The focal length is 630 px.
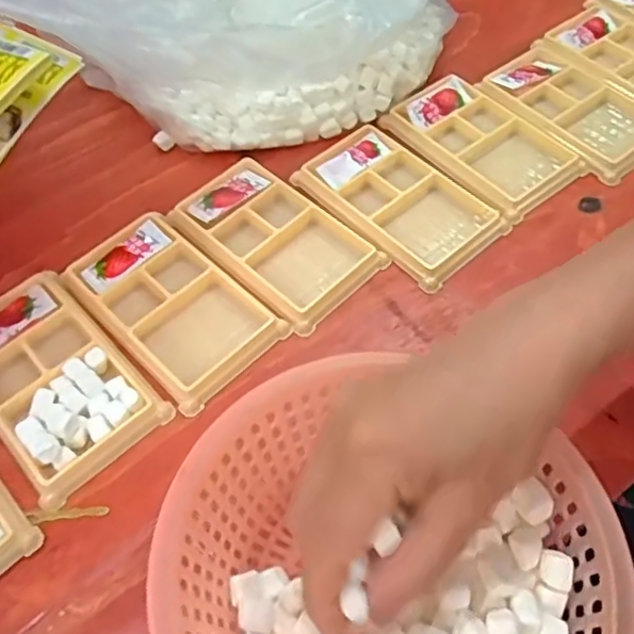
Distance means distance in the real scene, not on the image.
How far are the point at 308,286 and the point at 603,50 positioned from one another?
32.4cm

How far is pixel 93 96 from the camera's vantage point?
49.8cm

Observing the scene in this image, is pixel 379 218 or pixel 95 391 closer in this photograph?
pixel 95 391

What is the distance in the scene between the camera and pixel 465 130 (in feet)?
1.526

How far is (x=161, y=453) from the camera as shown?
1.129ft

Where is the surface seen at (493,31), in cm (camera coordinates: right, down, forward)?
(15.4, -24.9, 54.0)

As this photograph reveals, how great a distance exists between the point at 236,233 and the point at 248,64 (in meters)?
0.107

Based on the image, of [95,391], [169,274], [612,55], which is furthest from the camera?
[612,55]

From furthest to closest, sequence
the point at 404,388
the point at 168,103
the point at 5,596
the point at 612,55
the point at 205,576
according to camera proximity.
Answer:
the point at 612,55
the point at 168,103
the point at 5,596
the point at 205,576
the point at 404,388

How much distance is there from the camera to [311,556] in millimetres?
222

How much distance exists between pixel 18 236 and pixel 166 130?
129 millimetres

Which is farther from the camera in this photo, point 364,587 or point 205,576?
point 205,576

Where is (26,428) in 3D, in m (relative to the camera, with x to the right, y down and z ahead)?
(-0.158, 0.061, 0.344)

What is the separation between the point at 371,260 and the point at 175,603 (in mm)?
234

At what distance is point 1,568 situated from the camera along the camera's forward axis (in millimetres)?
309

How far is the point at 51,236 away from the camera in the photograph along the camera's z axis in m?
0.433

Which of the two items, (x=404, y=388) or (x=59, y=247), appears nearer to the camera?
(x=404, y=388)

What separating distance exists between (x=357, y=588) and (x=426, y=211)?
0.276 m

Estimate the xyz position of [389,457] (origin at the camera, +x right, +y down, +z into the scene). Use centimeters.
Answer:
(2.3, 4.5, 19.9)

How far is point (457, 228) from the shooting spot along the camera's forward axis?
1.384ft

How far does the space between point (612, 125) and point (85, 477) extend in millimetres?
434

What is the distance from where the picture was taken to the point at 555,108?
1.578 ft

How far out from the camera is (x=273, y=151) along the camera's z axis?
1.510 feet
